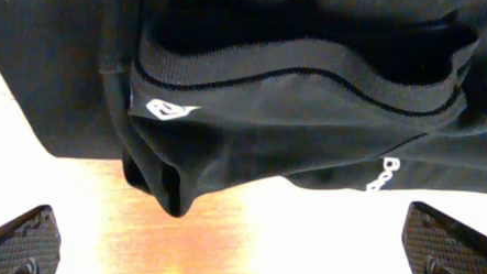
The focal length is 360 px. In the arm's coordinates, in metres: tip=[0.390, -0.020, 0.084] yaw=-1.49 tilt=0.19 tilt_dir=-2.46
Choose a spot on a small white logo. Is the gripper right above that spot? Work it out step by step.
Small white logo: pixel (168, 111)
Where the gripper would land: (217, 104)
Error right in the picture ≈ -0.020 m
Error up in the picture ≈ -0.008 m
Picture right, in the arm's axes = (cos(yaw), sin(yaw)) = (cos(-1.49), sin(-1.49)) = (0.081, -0.997)
Picture up, in the arm's axes = (-sin(yaw), cos(yaw)) = (0.997, 0.081)
Move = error right × picture right + error up × picture up = -0.020 × (0.081, -0.997) + (-0.008) × (0.997, 0.081) = (-0.010, 0.019) m
Target = tip + move = (0.390, -0.020) + (-0.010, 0.019) = (0.380, -0.001) m
Length of the move = √((-0.010)² + 0.019²) = 0.021 m
Lined up (within 0.02 m)? 0.021 ≥ 0.02, so no
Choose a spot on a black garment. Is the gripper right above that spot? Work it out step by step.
Black garment: pixel (356, 28)
Where the gripper would land: (217, 104)
Error right in the picture ≈ 0.064 m
Error up in the picture ≈ 0.016 m
Picture right, in the arm's axes = (cos(yaw), sin(yaw)) = (cos(-1.49), sin(-1.49)) = (0.081, -0.997)
Picture up, in the arm's axes = (-sin(yaw), cos(yaw)) = (0.997, 0.081)
Move = error right × picture right + error up × picture up = 0.064 × (0.081, -0.997) + 0.016 × (0.997, 0.081) = (0.021, -0.063) m
Target = tip + move = (0.390, -0.020) + (0.021, -0.063) = (0.411, -0.083) m
Length of the move = √(0.021² + (-0.063)²) = 0.066 m
Lined up (within 0.02 m)? 0.066 ≥ 0.02, so no
